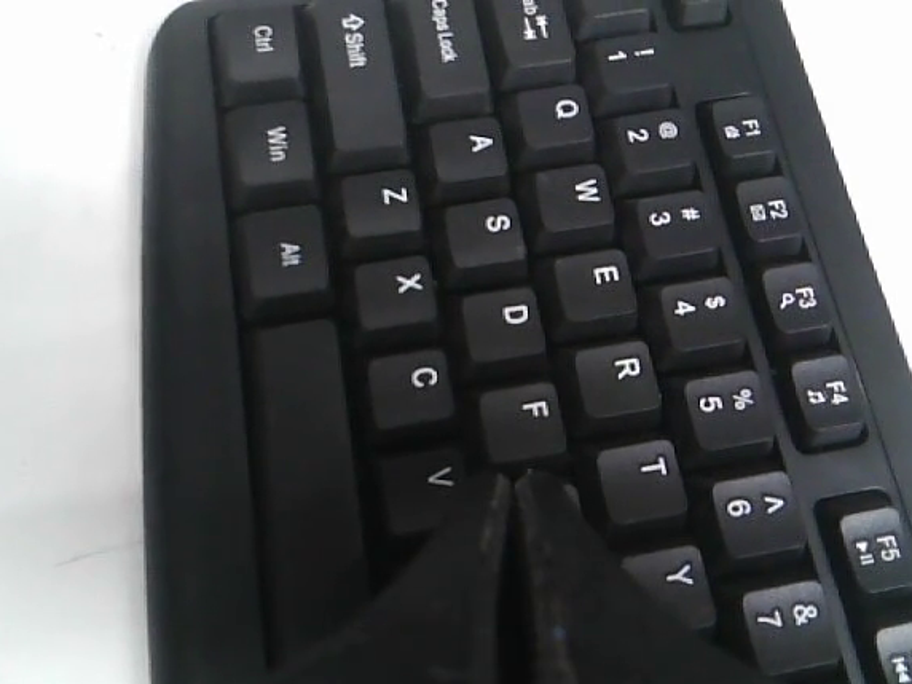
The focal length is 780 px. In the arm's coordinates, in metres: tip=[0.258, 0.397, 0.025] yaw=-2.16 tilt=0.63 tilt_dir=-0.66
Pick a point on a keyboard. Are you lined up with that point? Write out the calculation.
Keyboard: at (464, 238)
Going straight down, the gripper lands at: (502, 572)
Offset right in the image ≈ -0.009 m
Offset up in the image ≈ 0.062 m
Image right, in the arm's axes = (cos(yaw), sin(yaw)) = (cos(-2.16), sin(-2.16)) = (-0.556, -0.831)
Image up, in the arm's axes = (-sin(yaw), cos(yaw)) = (0.831, -0.556)
Move = offset right × image right + offset up × image up = -0.009 × (-0.556, -0.831) + 0.062 × (0.831, -0.556) = (0.057, -0.027) m
New position = tip + move = (0.258, 0.397) + (0.057, -0.027) = (0.315, 0.370) m
Distance to move = √(0.057² + (-0.027)²) = 0.063 m
Lined up (within 0.02 m)? 0.063 ≥ 0.02, so no
